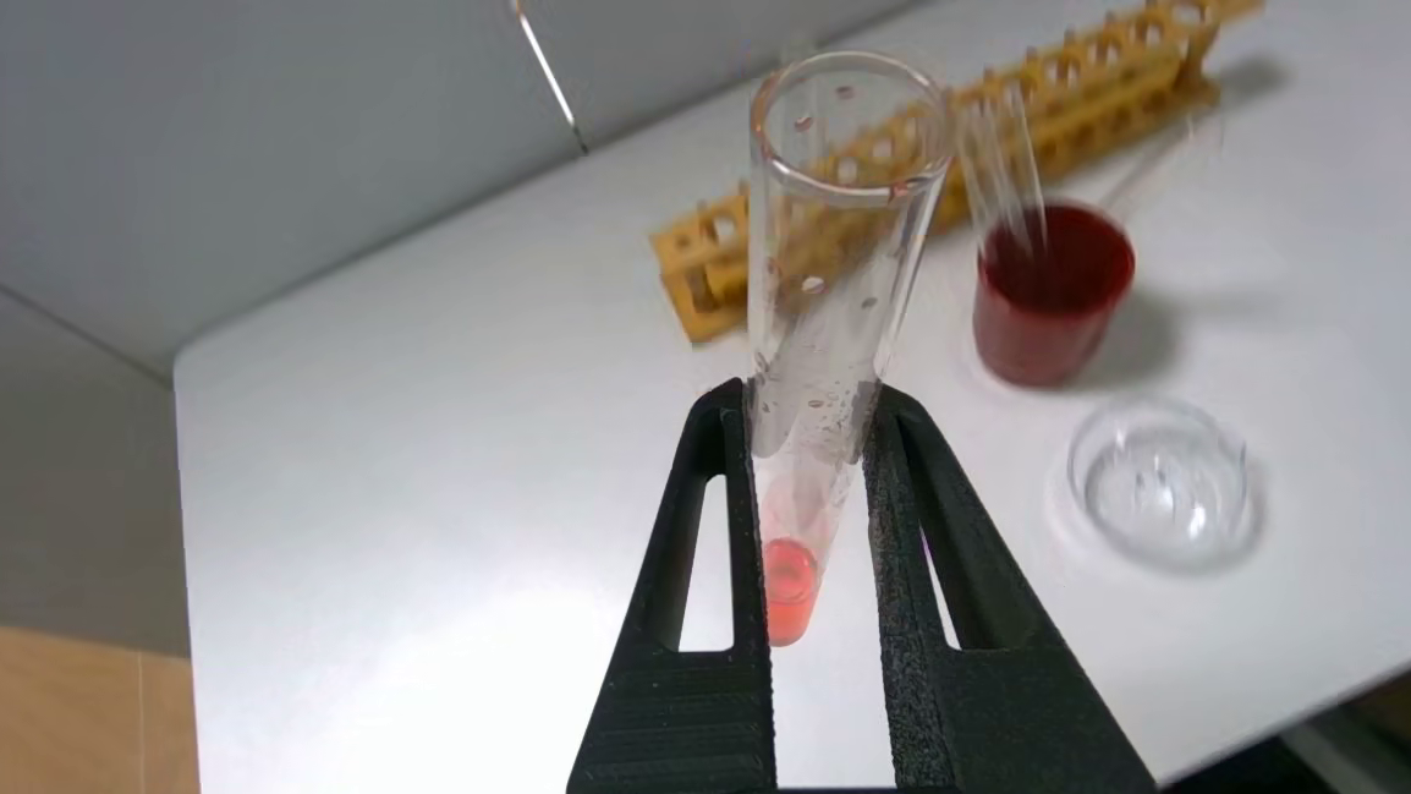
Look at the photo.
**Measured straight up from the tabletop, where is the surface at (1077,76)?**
Approximately 8.3 cm.

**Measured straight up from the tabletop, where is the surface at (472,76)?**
Approximately 10.4 cm.

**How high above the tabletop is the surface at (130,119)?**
Approximately 18.1 cm.

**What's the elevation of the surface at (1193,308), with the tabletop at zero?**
Approximately 0.0 cm.

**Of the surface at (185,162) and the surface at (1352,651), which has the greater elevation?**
The surface at (185,162).

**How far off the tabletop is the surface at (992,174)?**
Approximately 14.6 cm.

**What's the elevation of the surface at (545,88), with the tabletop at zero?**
Approximately 7.1 cm.

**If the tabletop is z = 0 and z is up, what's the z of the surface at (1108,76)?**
Approximately 8.3 cm.

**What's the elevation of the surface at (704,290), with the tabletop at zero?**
Approximately 4.0 cm.

